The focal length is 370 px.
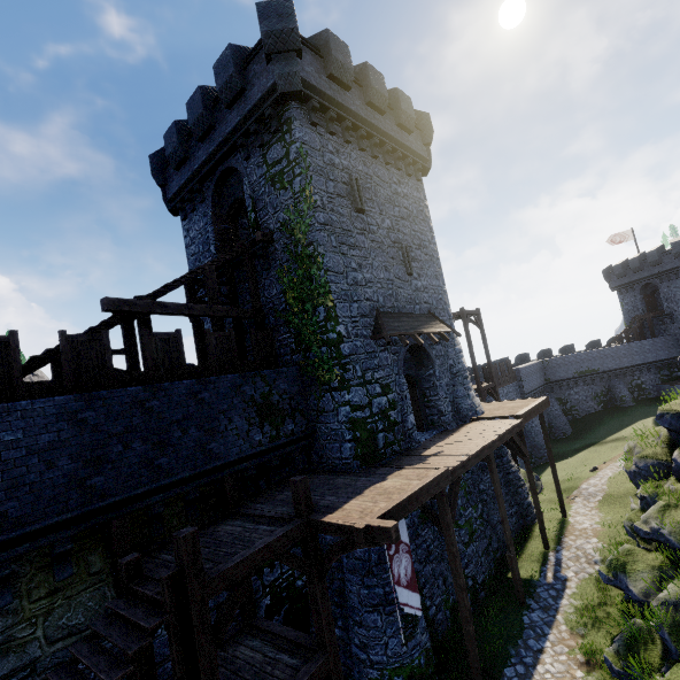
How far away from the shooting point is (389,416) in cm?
1422

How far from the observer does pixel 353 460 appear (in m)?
12.7

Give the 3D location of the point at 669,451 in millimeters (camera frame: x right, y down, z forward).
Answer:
(13588, 4632, 15110)

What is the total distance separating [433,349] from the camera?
1784 cm

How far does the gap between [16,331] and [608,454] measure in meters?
36.9

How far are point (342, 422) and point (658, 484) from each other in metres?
12.1

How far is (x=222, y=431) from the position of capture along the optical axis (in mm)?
11003

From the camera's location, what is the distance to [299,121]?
46.0 ft

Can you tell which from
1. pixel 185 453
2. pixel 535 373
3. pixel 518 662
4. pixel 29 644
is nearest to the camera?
pixel 29 644

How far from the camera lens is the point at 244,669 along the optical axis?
861cm

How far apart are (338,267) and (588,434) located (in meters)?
36.4

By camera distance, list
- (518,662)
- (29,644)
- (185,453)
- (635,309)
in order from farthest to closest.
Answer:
(635,309)
(518,662)
(185,453)
(29,644)

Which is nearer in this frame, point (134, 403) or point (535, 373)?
point (134, 403)

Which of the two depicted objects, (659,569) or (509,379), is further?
(509,379)

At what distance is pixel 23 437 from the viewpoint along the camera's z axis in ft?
24.5

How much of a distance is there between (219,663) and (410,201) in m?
19.6

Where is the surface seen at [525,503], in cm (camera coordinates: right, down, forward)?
(937, 828, 1845)

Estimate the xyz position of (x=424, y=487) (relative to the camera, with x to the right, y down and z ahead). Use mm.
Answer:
(2230, 3907, 9658)

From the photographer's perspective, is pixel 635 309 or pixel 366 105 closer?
pixel 366 105

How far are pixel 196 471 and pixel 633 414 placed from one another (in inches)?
1731

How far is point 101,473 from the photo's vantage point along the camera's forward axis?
8.37 metres

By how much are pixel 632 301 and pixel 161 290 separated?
5708cm

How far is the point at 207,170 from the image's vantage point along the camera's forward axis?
1739cm
